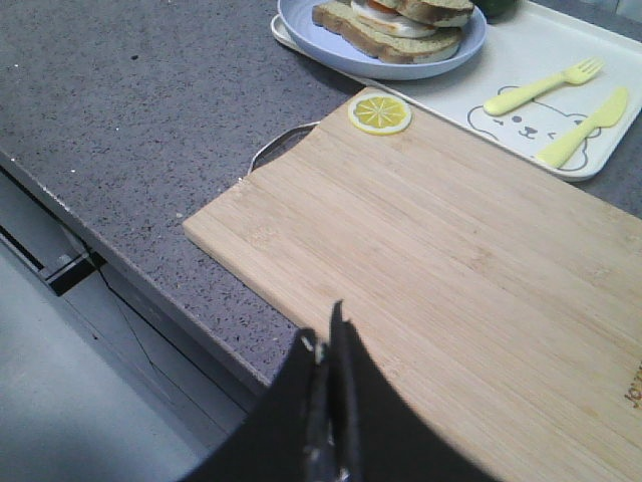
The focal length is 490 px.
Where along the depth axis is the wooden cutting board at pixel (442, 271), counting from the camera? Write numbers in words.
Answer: Three hundred fifty millimetres
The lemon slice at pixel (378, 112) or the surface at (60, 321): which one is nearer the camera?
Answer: The lemon slice at pixel (378, 112)
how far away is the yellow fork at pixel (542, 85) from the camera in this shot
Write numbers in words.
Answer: Five hundred millimetres
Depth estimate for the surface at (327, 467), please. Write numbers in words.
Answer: Ninety-eight millimetres
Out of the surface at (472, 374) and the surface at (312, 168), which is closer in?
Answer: The surface at (472, 374)
